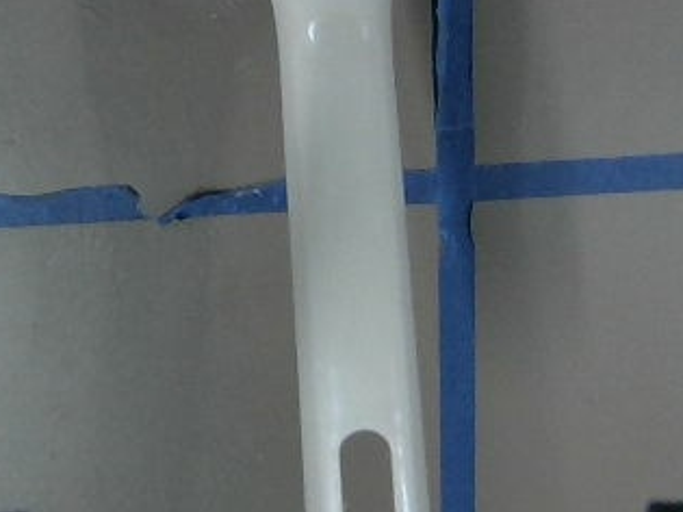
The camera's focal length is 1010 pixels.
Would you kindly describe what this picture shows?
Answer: A glossy off-white handle with a rounded slot near the bottom lies on a grayish-brown surface marked with crossing strips of blue tape, one of which is torn on the left.
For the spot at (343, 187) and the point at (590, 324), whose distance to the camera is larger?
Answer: the point at (590, 324)
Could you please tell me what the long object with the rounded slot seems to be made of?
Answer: Smooth, glossy plastic
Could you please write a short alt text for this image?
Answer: An off-white slotted handle lying over blue tape lines on a grayish-brown surface.
